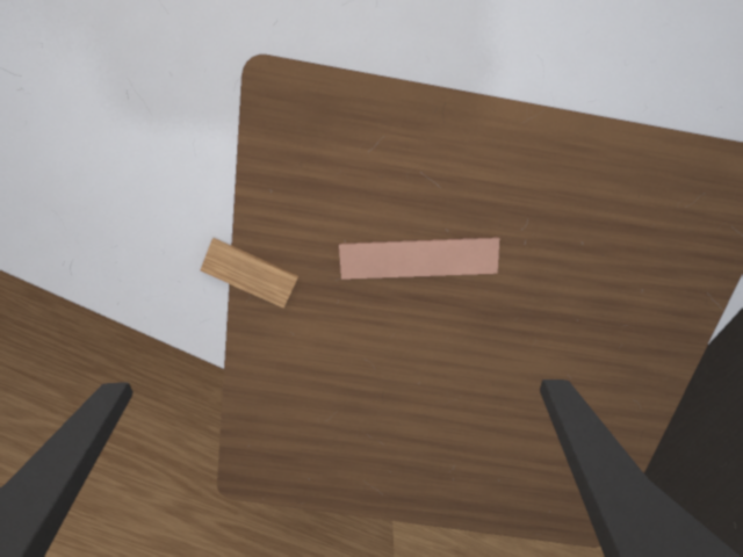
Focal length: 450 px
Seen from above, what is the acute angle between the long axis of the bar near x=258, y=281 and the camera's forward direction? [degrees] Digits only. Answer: 65
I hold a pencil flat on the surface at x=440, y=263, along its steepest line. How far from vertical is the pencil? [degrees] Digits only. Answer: 90
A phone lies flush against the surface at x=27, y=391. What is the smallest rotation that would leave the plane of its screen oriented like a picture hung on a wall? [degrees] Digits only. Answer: 0
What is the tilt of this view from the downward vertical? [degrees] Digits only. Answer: 21
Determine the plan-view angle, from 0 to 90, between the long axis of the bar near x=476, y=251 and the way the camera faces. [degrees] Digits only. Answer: 86
